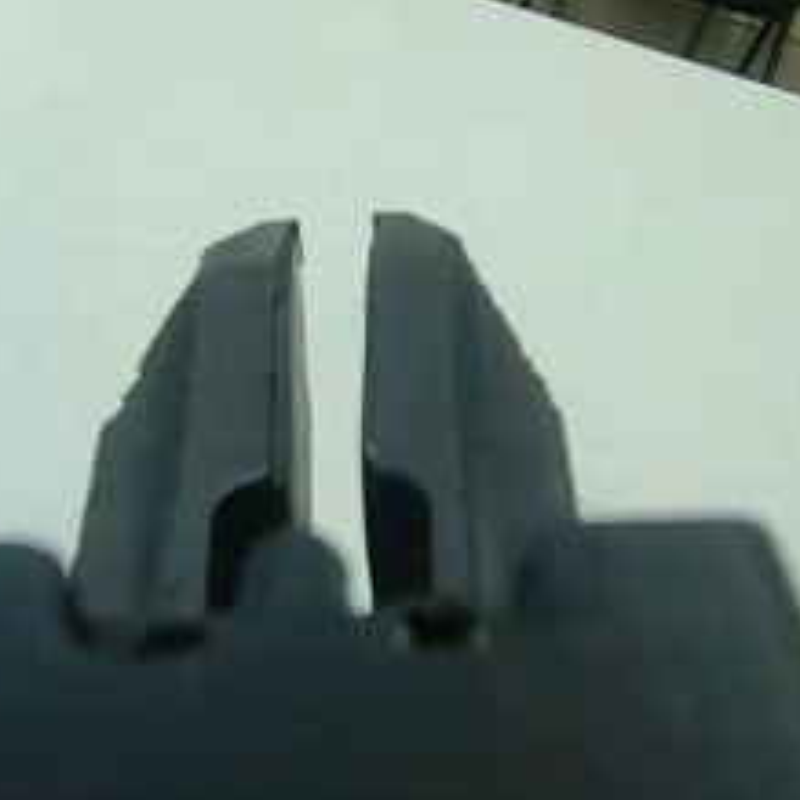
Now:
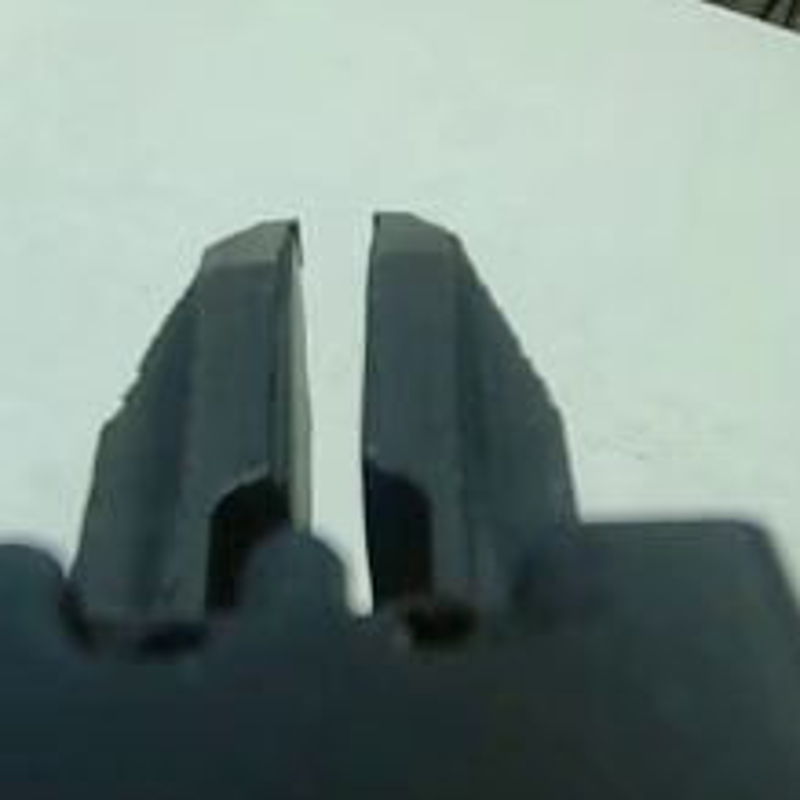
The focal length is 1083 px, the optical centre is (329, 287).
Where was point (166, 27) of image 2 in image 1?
[127, 85]
